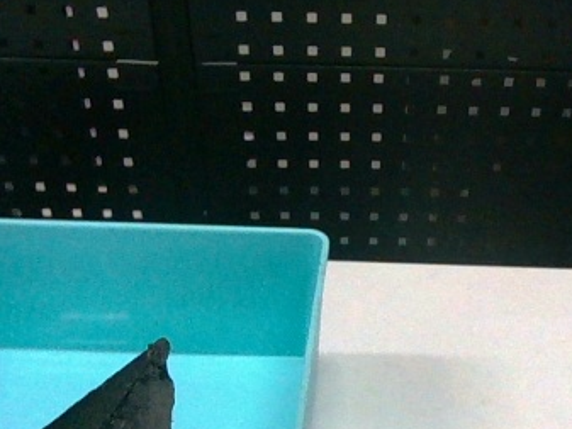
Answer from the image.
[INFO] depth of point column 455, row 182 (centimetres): 82.3
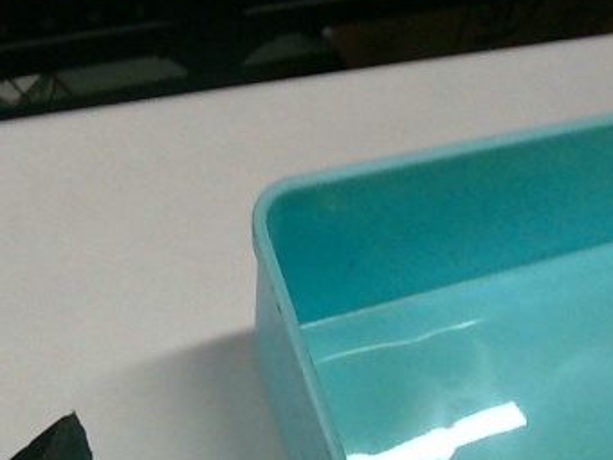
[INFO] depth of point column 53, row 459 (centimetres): 8.5
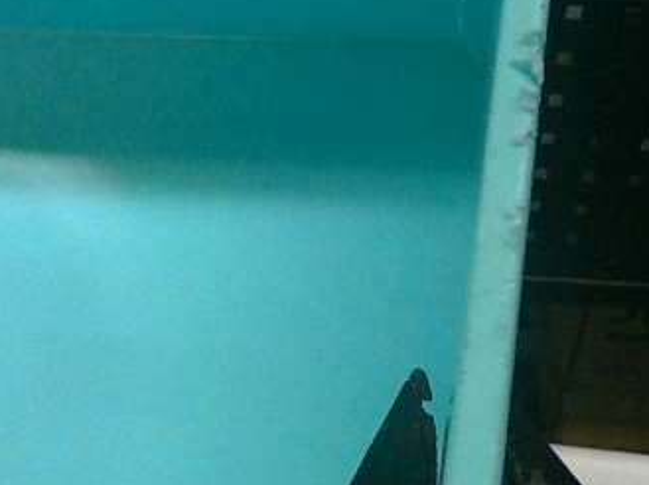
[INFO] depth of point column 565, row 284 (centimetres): 72.2
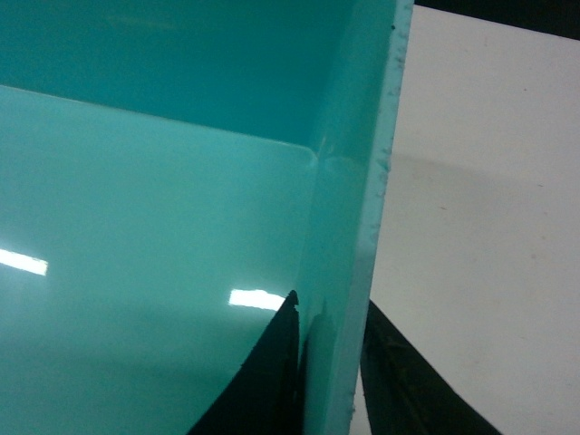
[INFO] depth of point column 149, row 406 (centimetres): 14.0
